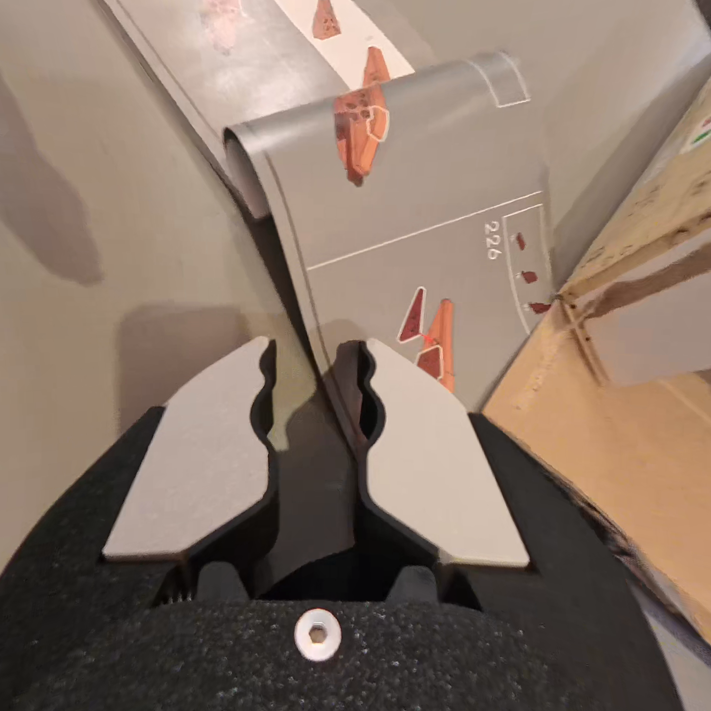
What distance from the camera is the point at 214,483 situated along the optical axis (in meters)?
0.07

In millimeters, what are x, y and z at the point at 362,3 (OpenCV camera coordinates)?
(1, -179, 202)

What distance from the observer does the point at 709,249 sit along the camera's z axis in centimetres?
13.2

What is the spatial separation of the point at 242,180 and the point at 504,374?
0.13m

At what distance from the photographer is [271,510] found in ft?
0.23

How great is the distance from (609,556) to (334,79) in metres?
0.21

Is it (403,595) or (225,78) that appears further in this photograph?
(225,78)

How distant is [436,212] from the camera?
0.15 meters

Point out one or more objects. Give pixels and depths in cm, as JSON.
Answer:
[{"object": "open cardboard box", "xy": [633, 455], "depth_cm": 17.3}, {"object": "open instruction booklet", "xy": [257, 10], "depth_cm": 18.4}]

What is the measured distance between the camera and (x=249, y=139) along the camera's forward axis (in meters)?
0.13

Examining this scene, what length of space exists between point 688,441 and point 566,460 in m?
0.06

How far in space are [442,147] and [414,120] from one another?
0.01 m

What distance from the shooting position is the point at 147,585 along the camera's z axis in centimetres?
5.4

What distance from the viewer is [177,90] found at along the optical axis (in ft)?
0.53

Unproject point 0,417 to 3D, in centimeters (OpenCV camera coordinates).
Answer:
(-12.1, 2.1, 11.7)

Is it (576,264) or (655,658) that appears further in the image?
(576,264)

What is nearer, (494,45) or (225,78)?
(225,78)

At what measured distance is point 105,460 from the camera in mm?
73
